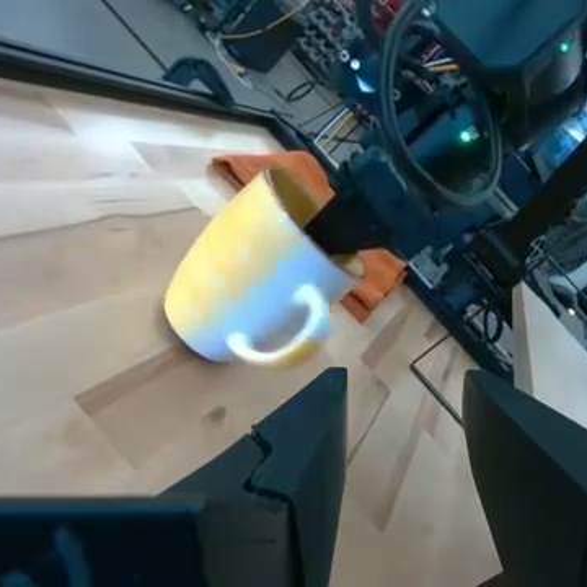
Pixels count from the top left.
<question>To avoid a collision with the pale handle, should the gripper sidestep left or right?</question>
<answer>right</answer>
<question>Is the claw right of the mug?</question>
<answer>Yes</answer>
